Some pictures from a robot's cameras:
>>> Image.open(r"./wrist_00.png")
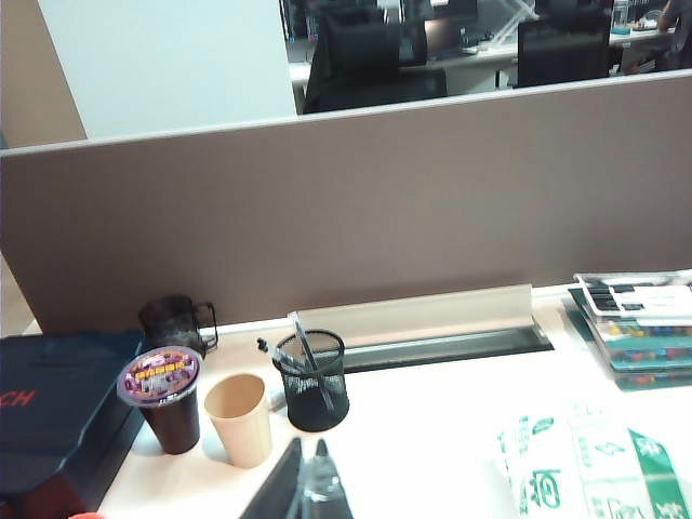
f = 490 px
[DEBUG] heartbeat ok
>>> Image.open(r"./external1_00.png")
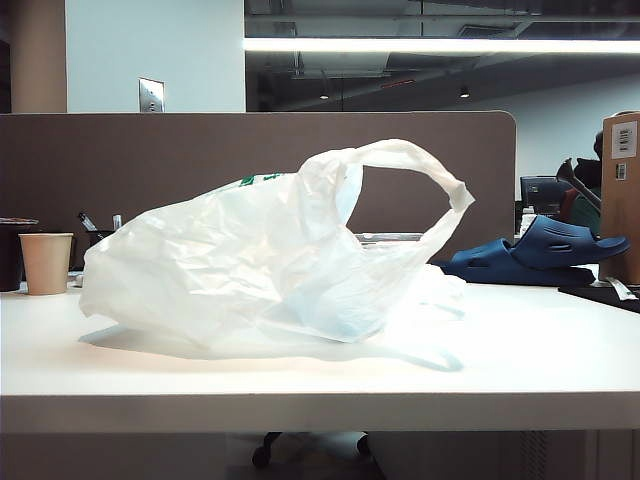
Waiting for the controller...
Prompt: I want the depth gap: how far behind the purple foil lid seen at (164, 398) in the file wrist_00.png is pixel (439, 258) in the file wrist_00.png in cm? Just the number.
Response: 22.1

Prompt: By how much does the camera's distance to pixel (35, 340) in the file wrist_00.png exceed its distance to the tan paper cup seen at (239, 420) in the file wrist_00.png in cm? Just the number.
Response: 18.2

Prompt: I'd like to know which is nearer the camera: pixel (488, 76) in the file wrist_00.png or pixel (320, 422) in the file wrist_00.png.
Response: pixel (320, 422) in the file wrist_00.png

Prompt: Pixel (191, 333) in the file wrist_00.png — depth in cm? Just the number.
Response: 75.0

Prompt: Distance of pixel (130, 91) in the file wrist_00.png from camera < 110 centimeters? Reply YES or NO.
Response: NO

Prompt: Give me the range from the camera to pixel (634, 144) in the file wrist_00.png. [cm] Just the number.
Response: 69.3

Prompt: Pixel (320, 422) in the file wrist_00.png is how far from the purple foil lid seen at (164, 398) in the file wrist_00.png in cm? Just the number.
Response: 19.2

